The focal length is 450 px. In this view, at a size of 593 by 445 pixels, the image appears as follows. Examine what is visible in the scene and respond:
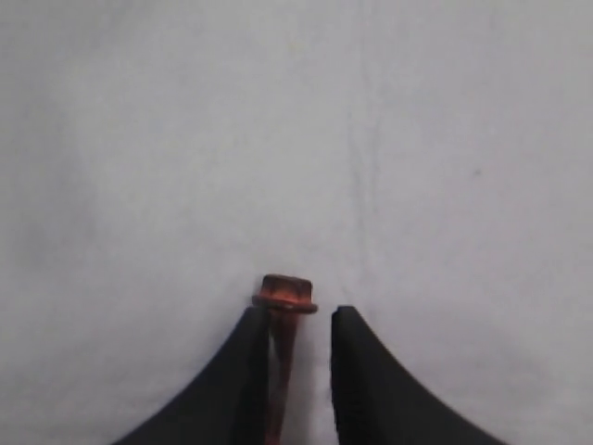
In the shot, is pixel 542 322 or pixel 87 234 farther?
pixel 542 322

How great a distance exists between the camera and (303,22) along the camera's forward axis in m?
0.160

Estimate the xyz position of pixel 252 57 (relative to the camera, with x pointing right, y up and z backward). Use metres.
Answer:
(-0.017, 0.050, -0.155)

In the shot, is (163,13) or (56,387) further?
(163,13)

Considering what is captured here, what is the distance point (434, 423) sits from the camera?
2.52 inches

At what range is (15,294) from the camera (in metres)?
0.132

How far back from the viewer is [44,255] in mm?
135

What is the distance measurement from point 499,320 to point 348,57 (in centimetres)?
10.7

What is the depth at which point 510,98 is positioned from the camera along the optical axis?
0.172 metres

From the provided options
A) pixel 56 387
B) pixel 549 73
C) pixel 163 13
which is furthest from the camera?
pixel 549 73

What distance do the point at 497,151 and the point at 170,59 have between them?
0.395ft

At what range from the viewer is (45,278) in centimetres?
13.4

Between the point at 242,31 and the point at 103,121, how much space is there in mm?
55

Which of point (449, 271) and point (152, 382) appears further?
point (449, 271)

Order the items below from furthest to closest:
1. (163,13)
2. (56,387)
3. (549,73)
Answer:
(549,73), (163,13), (56,387)

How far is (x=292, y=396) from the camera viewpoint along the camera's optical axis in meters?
0.144

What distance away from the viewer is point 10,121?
0.138 meters

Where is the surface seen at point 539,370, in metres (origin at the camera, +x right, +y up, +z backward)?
(0.084, -0.059, -0.160)

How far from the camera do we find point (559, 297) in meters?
0.165

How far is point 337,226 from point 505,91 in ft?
0.276

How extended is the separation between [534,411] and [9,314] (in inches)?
6.74

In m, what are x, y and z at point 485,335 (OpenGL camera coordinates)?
(0.064, -0.046, -0.158)

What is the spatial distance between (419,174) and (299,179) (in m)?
0.043
